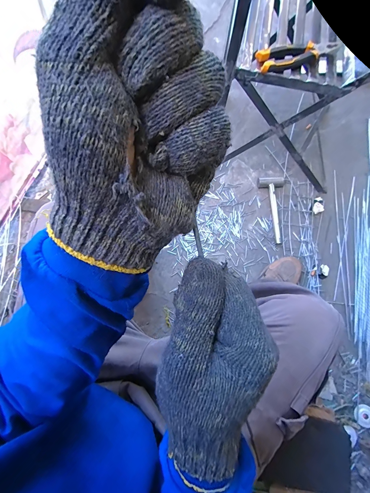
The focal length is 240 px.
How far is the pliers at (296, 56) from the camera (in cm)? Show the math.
Opposite edges: (254, 53), (336, 57)
True size across the view ≈ 18.3 cm
Size in the image = √((336 - 254)² + (57 - 53)²) = 82 px
Depth = focal length × true size / size in the image = 240 × 18.3 / 82 = 53.6 cm
